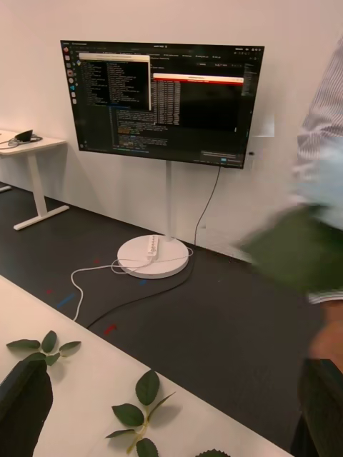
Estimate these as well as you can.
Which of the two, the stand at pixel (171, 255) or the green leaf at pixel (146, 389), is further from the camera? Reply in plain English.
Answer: The stand is further.
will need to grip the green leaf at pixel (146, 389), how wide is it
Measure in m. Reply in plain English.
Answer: Best guess: 0.05 meters.
